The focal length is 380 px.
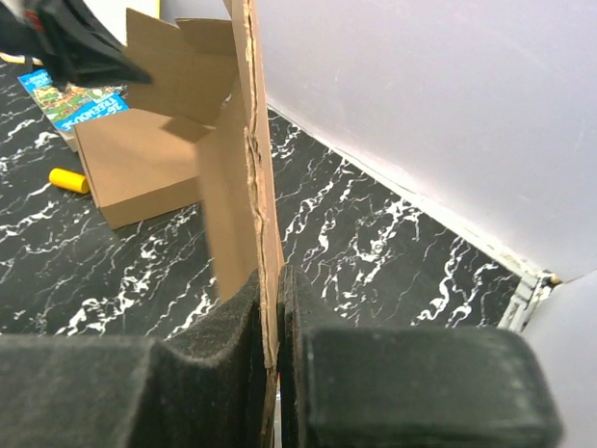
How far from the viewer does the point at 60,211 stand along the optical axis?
0.634 metres

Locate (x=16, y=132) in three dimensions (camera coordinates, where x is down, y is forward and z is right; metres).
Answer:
(-0.170, 0.698, -0.523)

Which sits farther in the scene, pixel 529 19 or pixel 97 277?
pixel 97 277

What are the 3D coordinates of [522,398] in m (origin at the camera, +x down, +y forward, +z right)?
(0.014, 0.030, 0.018)

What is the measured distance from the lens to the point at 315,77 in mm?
701

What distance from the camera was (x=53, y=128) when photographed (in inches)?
27.97

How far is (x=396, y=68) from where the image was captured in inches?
23.40

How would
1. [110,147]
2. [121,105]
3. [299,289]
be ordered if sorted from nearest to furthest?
1. [299,289]
2. [110,147]
3. [121,105]

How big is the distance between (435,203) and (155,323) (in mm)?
536

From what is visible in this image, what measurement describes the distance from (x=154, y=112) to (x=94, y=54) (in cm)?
11.0

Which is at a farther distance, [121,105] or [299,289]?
[121,105]

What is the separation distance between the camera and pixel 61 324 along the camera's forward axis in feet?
1.810

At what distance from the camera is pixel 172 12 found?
0.813m

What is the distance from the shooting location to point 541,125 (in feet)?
1.695

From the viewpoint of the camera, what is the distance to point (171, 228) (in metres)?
0.643

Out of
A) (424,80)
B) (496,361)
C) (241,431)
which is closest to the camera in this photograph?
(496,361)

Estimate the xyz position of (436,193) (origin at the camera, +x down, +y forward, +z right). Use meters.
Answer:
(-0.058, 0.712, 0.260)

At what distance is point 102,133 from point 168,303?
313 millimetres

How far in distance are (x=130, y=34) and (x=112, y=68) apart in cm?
5.0

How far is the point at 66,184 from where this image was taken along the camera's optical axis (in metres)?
0.635

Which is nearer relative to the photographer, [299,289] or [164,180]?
[299,289]

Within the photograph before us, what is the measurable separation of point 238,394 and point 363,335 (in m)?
0.046

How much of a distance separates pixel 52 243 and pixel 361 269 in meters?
0.510
